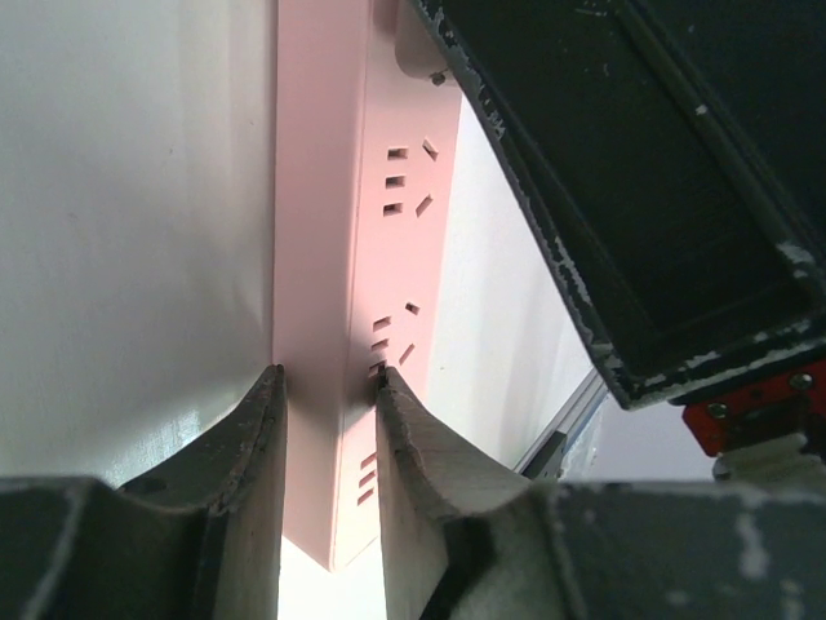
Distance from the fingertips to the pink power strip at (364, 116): seven centimetres.
